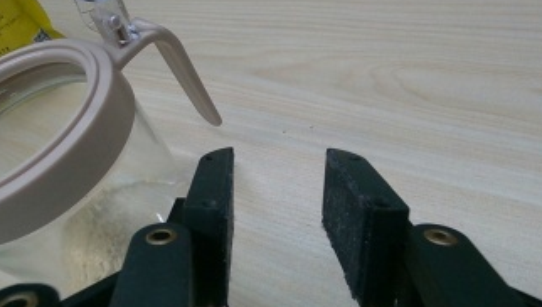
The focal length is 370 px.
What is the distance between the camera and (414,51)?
9.10 inches

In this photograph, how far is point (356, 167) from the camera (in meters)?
0.09

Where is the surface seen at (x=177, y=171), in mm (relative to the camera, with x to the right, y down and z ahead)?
(-54, 10, 208)

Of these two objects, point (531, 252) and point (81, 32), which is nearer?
point (531, 252)

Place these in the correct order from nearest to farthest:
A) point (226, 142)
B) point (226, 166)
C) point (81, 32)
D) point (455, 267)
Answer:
1. point (455, 267)
2. point (226, 166)
3. point (226, 142)
4. point (81, 32)

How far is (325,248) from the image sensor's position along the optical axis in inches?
6.45

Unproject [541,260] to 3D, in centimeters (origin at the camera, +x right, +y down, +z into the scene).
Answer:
(10.4, 4.1, 14.6)

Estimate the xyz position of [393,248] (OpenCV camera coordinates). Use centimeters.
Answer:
(2.5, 1.9, 7.6)

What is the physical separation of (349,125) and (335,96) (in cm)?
2.5

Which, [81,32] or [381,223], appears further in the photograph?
[81,32]

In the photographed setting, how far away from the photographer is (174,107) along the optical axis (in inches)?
9.58

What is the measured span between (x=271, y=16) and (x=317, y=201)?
0.17m

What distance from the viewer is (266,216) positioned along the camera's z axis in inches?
7.05

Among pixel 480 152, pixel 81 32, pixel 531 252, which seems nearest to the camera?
pixel 531 252

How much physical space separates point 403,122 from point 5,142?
0.617 feet

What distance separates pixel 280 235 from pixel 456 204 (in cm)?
7.9

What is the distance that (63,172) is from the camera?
9.6 centimetres

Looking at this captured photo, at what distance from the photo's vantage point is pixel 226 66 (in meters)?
0.26

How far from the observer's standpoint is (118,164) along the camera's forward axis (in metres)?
0.11

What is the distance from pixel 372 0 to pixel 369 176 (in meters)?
0.23

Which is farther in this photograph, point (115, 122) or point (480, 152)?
point (480, 152)

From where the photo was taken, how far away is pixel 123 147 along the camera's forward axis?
0.375 ft

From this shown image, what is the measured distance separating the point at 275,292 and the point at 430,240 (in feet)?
0.32
